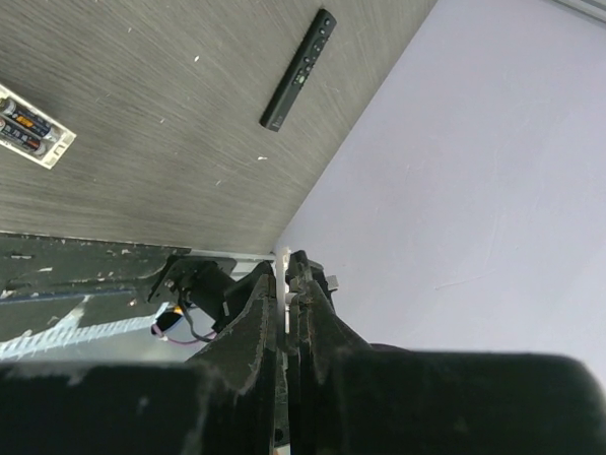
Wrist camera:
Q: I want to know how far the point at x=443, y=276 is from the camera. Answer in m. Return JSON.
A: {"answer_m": 0.84}
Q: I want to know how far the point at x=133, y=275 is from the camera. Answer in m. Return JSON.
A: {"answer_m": 0.50}
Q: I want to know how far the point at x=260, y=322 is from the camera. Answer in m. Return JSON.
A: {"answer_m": 0.10}
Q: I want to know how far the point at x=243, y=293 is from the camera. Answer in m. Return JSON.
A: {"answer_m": 0.59}
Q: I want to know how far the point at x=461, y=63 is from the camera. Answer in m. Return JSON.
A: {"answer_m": 0.86}
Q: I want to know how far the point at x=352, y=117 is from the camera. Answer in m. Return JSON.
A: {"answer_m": 0.84}
